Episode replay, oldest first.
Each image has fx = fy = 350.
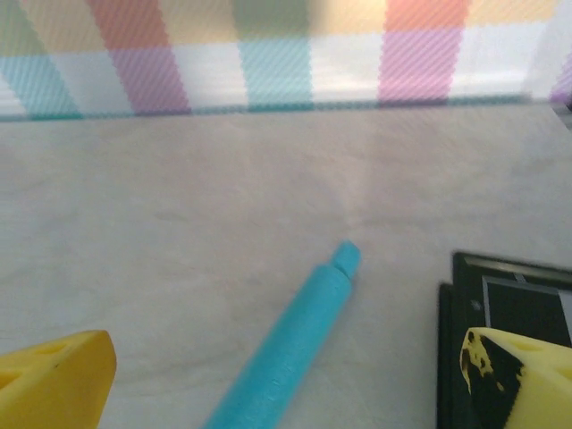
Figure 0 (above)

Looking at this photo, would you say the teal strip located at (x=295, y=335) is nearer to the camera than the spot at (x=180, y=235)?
Yep.
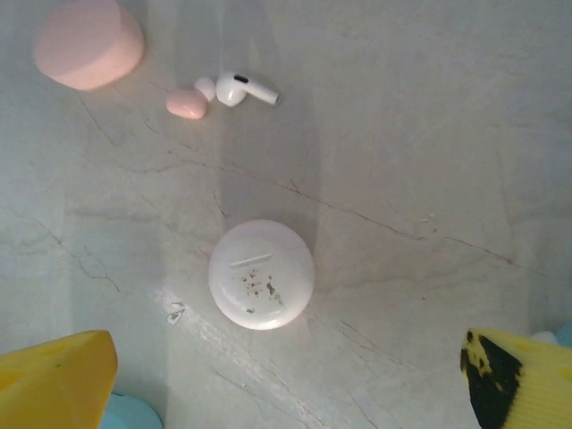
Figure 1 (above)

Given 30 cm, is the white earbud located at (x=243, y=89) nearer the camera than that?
Yep.
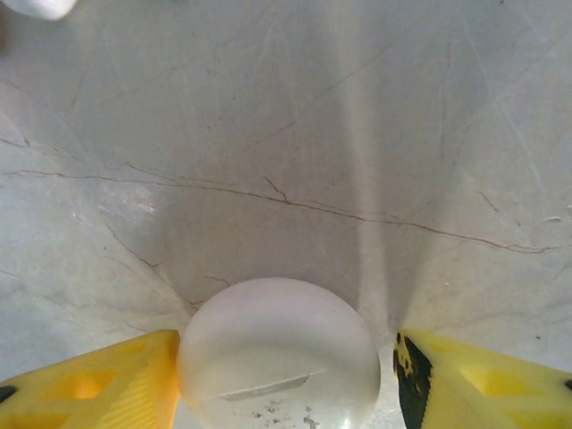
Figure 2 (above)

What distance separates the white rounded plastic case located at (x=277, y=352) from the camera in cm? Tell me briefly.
I'd estimate 7.4 cm.
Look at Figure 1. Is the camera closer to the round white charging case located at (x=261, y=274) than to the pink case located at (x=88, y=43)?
Yep.
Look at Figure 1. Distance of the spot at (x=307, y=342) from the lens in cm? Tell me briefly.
16.5 cm or so.
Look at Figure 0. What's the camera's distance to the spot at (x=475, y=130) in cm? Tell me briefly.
Depth: 39.2 cm.
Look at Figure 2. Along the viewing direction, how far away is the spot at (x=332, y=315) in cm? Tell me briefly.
About 7.8 cm from the camera.
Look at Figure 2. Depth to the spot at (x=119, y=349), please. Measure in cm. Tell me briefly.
It's about 7.8 cm away.
